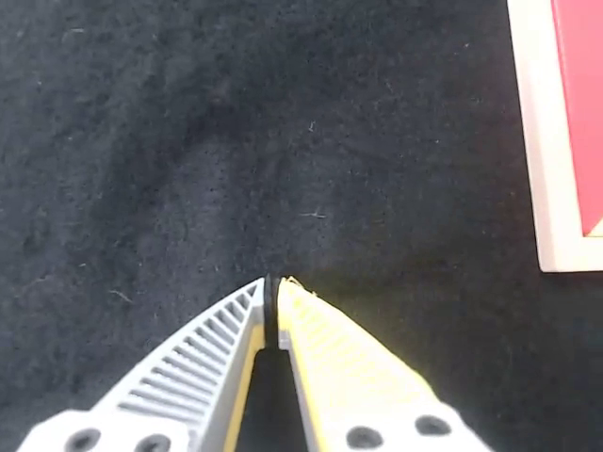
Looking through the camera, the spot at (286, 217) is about 13.5 cm away.
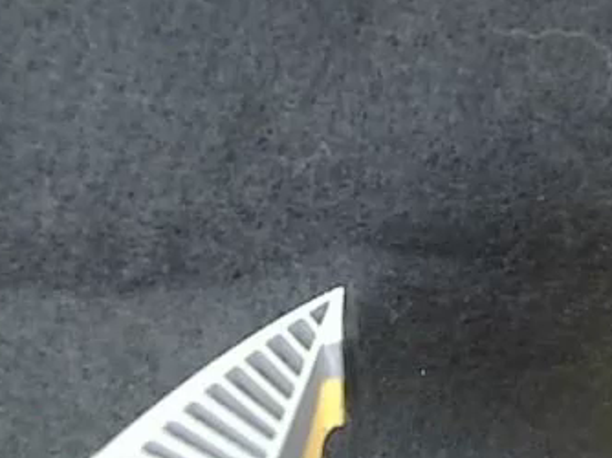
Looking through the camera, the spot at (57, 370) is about 14.5 cm away.
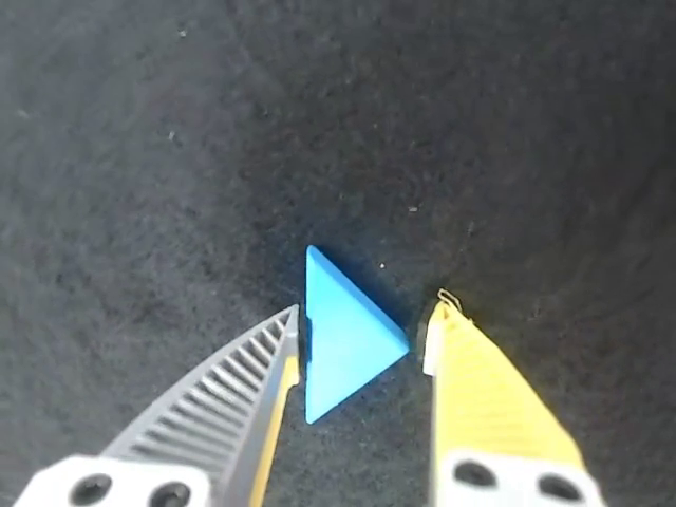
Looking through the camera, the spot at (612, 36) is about 8.7 cm away.
